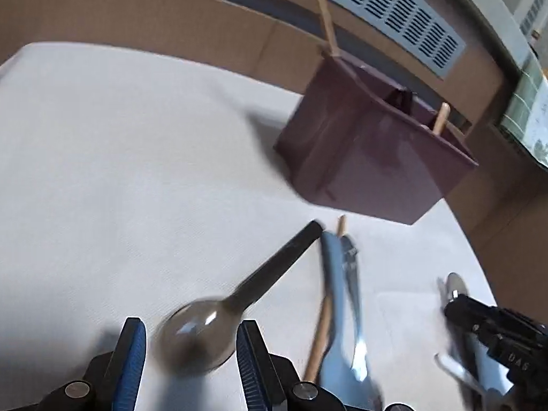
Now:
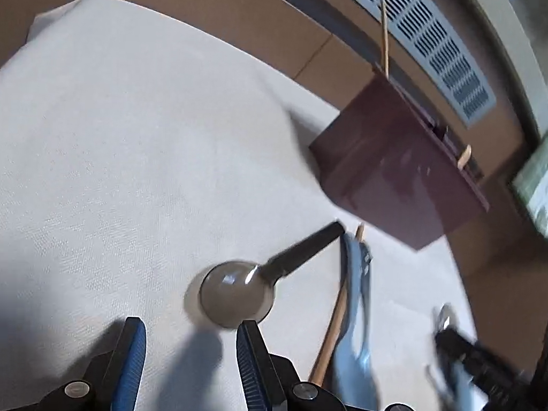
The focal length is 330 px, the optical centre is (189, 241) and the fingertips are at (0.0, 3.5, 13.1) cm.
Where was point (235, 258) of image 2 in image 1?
[197, 297]
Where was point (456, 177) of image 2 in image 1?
[434, 141]
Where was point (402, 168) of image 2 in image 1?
[382, 138]
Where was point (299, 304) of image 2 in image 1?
[275, 325]
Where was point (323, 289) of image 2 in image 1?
[303, 301]
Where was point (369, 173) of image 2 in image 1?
[344, 155]
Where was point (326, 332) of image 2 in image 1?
[311, 346]
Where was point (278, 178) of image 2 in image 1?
[240, 194]
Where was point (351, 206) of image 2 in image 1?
[329, 199]
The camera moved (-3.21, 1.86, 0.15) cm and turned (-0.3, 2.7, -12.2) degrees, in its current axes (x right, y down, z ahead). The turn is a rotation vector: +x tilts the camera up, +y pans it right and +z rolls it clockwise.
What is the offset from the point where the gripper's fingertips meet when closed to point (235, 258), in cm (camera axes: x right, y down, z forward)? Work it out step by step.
Same point in image 1: (197, 297)
Lens distortion: small
Corrected for the turn = (197, 297) rotated by (0.3, -2.7, 12.2) degrees = (170, 294)
Disparity in x = 170 - 235 = -65 px
Pixels from centre = 170 - 189 = -19 px
Depth = (focal length * move right - pixels from centre * move ahead) / disparity = (330 * (-3.21) - (-19) * 0.15) / (-65) = (-1059.3 - (-2.85)) / (-65) = -1056.45 / (-65) = 16.3 cm
Right of the camera = (x - centre x) * depth / focal length = (235 - 189) * 16.3 / 330 = 2.3 cm
Down from the camera = (y - centre y) * depth / focal length = (258 - 241) * 16.3 / 330 = 0.8 cm
Offset = (right, down, depth) - fingertips = (2.3, 0.8, 16.3) - (0.0, 3.5, 13.1) = (2.3, -2.7, 3.2) cm
Between the fingers? no
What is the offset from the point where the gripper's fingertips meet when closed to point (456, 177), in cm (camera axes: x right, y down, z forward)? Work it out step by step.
Same point in image 1: (434, 141)
Lens distortion: too large to triangulate
Depth by eye ~ 20.8 cm
Right of the camera ~ 22.7 cm
Down from the camera ~ -5.4 cm
Offset = (right, down, depth) - fingertips = (22.7, -5.4, 20.8) - (0.0, 3.5, 13.1) = (22.7, -8.9, 7.7) cm
Between the fingers? no
